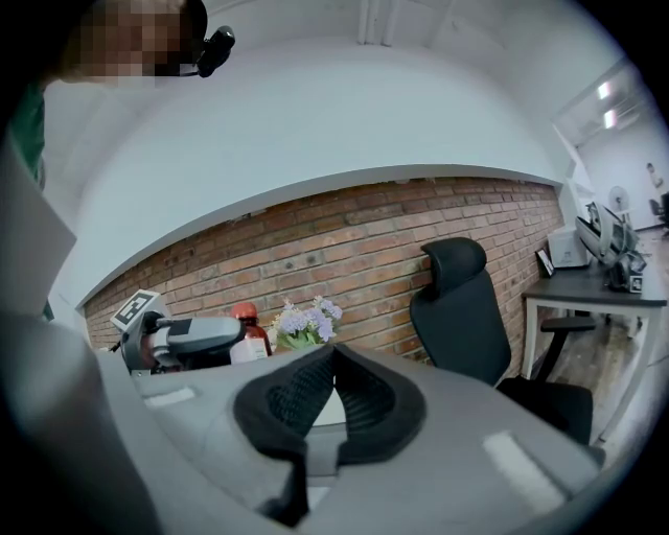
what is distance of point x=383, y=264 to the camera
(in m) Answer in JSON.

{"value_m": 0.576}

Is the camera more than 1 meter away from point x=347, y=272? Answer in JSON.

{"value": false}

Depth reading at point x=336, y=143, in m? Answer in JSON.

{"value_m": 0.459}

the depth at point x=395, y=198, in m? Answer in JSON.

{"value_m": 0.595}

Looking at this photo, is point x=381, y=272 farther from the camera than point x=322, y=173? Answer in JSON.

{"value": true}

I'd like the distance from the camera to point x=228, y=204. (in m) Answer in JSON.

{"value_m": 0.439}

